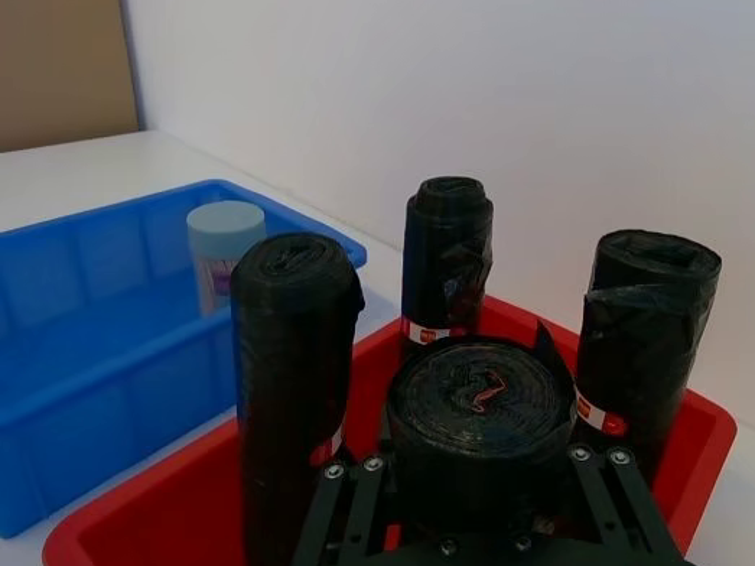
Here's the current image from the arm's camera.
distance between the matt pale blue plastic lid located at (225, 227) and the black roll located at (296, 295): 22.2 cm
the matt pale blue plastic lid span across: 4.7 cm
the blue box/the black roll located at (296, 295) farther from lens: The blue box
